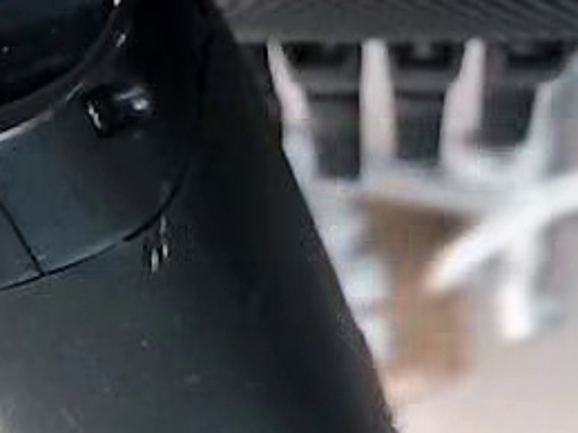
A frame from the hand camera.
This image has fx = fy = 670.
In the actual world, pixel x=498, y=143 is how far from pixel x=99, y=219 in centimetres? 10.6 centimeters
In the actual world, pixel x=286, y=302 is how far from pixel x=230, y=164 in centimetres? 1.7 centimeters
In the actual world, pixel x=193, y=141 is how far from pixel x=143, y=280 in centimetres? 1.4 centimeters
Where along the depth axis is pixel x=193, y=141, counting from the camera in centimetres? 6.5 centimeters
